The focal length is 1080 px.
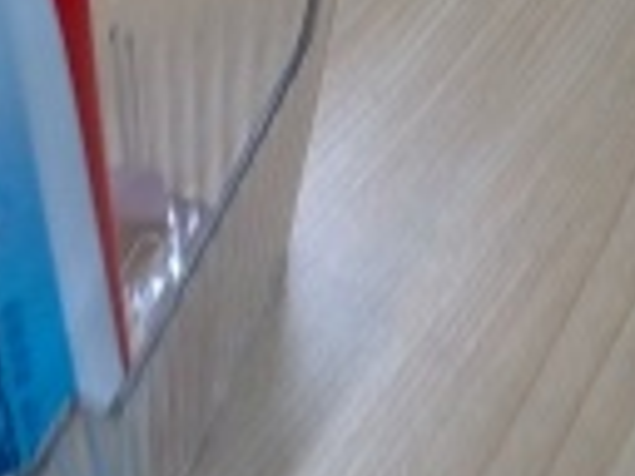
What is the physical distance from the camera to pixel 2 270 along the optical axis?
0.511ft

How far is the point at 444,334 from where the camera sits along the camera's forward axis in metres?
0.236

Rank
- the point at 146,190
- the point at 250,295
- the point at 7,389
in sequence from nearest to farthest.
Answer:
the point at 7,389 < the point at 250,295 < the point at 146,190

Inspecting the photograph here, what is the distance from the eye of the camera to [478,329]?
238 mm

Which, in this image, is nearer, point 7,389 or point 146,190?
point 7,389

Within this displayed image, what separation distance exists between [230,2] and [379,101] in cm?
7.6

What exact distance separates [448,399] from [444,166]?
5.9 cm

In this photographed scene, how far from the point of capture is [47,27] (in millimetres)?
160

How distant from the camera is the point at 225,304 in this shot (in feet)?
0.618

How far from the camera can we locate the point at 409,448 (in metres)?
0.222

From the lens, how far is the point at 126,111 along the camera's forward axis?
24.3cm

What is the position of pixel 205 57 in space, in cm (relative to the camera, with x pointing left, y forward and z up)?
(2.3, 21.5, 3.6)

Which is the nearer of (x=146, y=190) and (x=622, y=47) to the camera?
(x=146, y=190)

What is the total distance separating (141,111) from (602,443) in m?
0.122

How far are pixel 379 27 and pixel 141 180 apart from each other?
77 millimetres

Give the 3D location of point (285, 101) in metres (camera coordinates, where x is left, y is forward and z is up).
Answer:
(0.005, 0.163, 0.020)

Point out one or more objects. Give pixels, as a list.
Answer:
- clear container (210, 166)

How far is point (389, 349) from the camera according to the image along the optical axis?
0.234 meters
